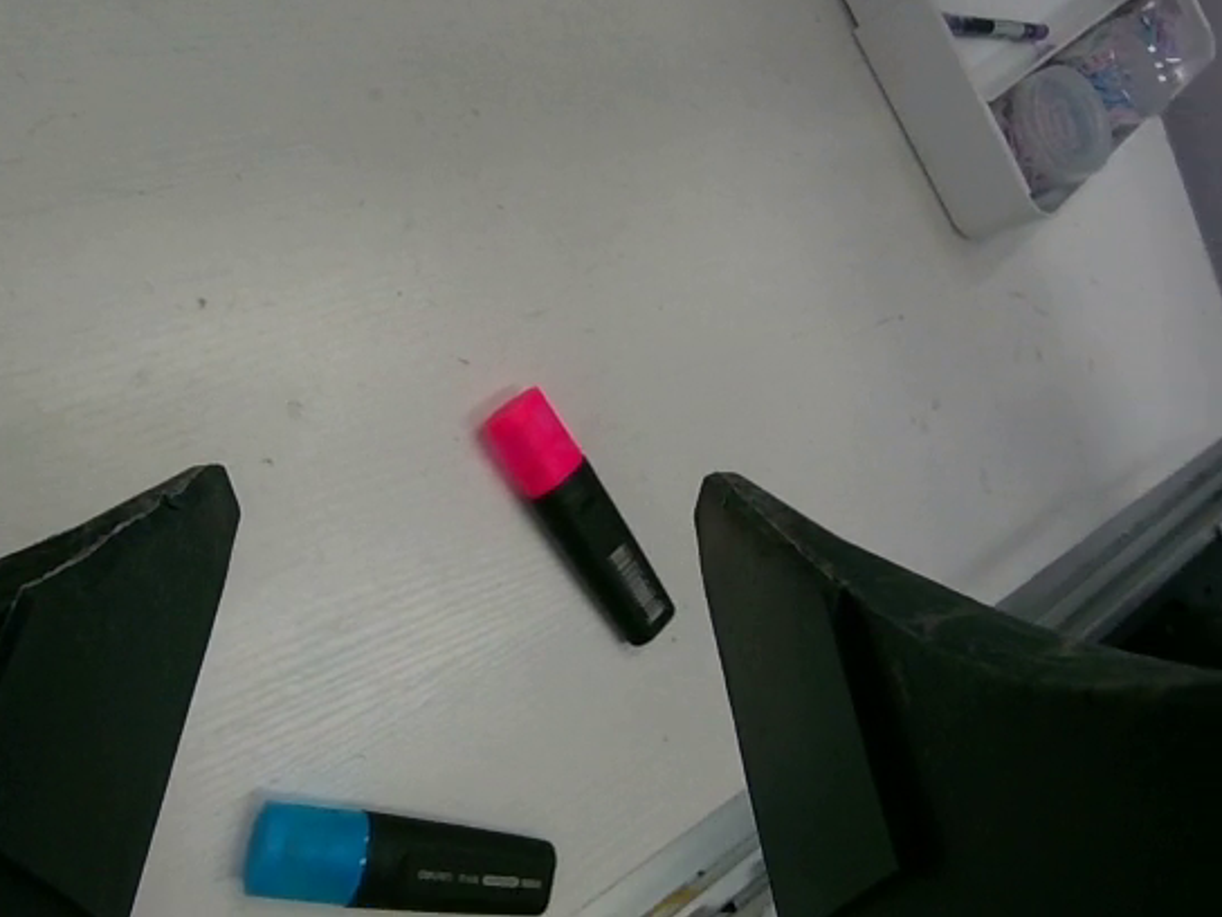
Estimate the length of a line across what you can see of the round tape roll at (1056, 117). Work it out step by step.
Real size ~ 6.0 cm
Edge pixels: (1033, 77), (1082, 183)
Size in pixels = sqrt((1082 - 1033)**2 + (183 - 77)**2) = 117 px
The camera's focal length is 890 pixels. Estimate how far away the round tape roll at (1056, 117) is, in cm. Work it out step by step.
Depth = focal length * real size / size in pixels = 890 * 6.0 / 117 = 45.6 cm
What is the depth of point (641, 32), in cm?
39.0
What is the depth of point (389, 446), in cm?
30.7
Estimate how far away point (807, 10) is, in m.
0.445
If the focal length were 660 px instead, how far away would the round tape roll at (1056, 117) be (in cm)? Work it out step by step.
Depth = focal length * real size / size in pixels = 660 * 6.0 / 117 = 33.8 cm
